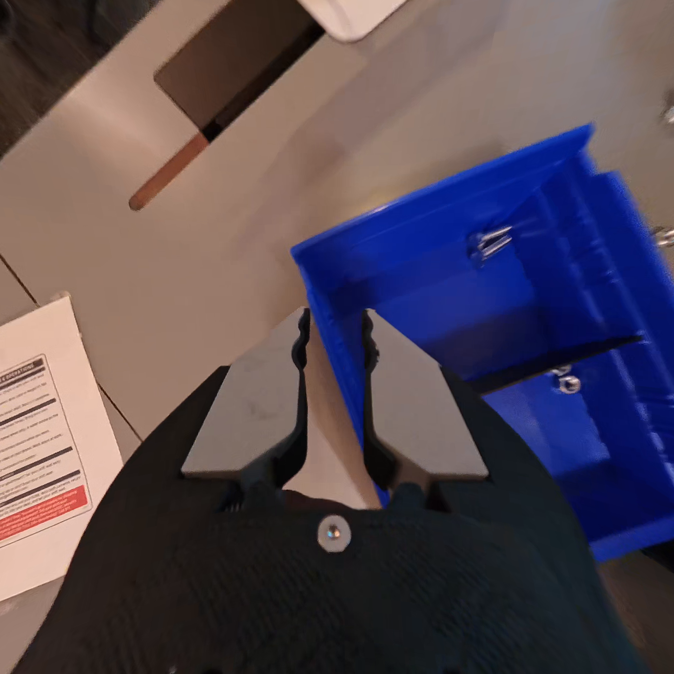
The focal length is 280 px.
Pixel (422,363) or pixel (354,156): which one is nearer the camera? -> pixel (422,363)
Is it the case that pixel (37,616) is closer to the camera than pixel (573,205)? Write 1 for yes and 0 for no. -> 0
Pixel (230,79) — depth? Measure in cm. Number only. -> 32.2
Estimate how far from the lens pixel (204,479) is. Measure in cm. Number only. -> 6.2
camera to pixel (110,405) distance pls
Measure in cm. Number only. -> 30.8
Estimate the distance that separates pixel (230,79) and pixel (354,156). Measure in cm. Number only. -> 17.3
